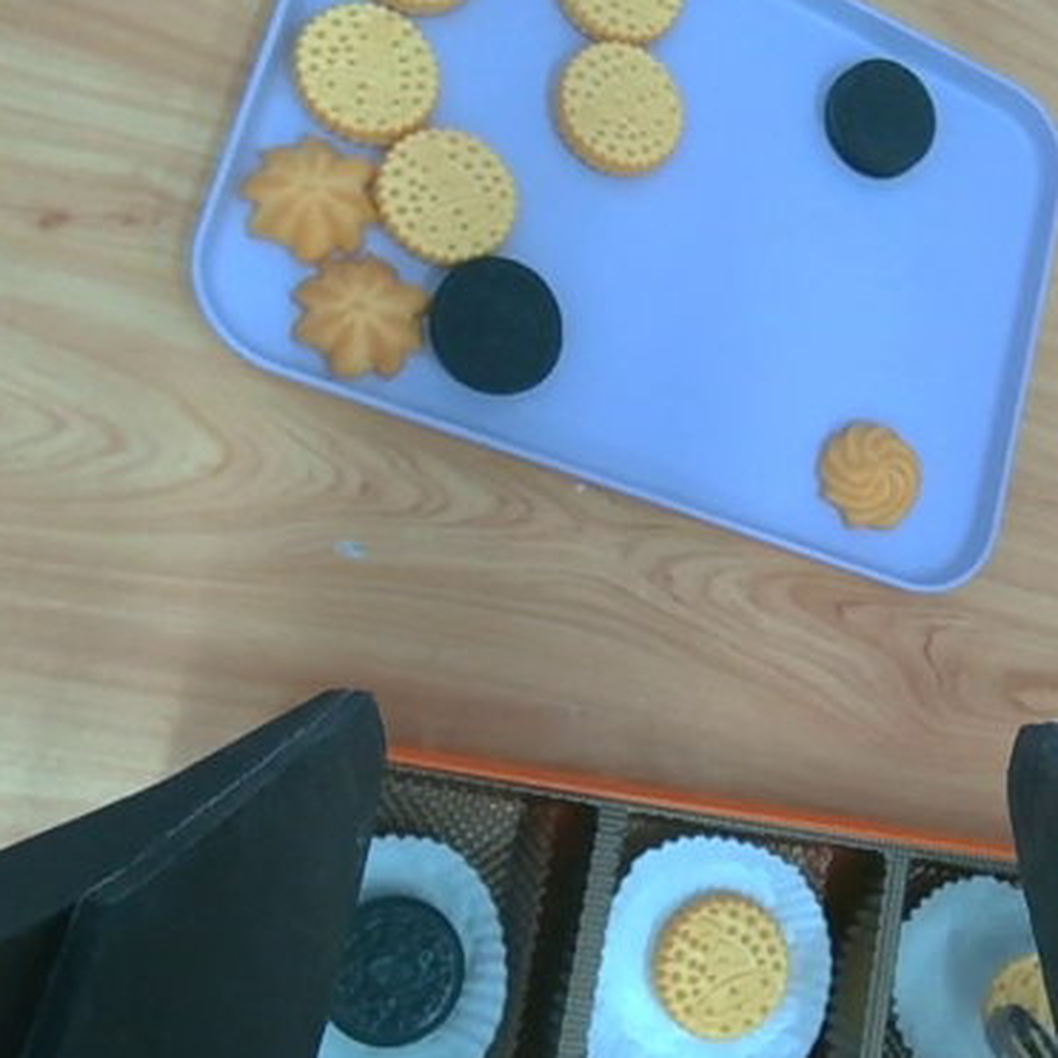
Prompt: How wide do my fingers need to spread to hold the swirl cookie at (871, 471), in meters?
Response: Around 0.040 m across.

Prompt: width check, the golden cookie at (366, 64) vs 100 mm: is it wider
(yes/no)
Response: no

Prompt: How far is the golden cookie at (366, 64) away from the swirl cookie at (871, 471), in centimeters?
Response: Roughly 22.8 cm in a straight line.

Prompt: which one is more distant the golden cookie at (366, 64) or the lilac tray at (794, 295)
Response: That would be the lilac tray.

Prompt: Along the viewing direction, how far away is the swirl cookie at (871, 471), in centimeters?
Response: Roughly 46.7 cm from the viewpoint.

